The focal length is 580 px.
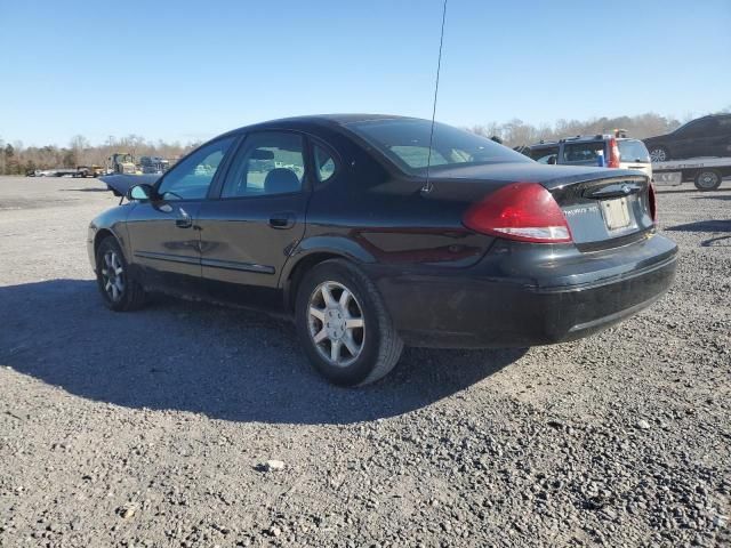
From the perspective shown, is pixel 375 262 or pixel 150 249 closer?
pixel 375 262

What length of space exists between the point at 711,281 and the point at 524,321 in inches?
140

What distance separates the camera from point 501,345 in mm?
2844

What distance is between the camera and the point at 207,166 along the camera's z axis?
4484mm

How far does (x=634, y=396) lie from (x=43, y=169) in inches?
3376

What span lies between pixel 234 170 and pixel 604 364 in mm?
2777

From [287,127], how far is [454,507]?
8.68ft

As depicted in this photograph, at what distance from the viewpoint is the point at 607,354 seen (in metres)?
3.66

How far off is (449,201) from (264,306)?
1.58 meters

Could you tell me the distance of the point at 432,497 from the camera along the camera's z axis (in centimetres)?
228

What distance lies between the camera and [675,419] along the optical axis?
2.76 m

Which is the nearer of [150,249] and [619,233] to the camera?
[619,233]

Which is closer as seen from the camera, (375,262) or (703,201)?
(375,262)

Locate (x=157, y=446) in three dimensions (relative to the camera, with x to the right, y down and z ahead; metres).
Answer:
(-0.99, 0.82, 2.78)

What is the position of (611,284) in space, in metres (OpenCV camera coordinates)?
(1.20, 0.05, 2.86)

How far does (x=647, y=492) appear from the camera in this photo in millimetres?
2211

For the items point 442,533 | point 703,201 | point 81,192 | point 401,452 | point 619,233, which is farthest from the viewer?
point 81,192

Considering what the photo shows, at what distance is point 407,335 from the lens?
304 centimetres

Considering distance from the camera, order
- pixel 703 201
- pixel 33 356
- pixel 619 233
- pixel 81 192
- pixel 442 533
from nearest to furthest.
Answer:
pixel 442 533
pixel 619 233
pixel 33 356
pixel 703 201
pixel 81 192

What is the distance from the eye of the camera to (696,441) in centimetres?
255

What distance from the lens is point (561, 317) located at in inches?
106

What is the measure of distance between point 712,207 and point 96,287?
1202 cm

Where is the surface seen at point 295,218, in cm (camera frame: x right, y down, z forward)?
(-42, -33, 351)
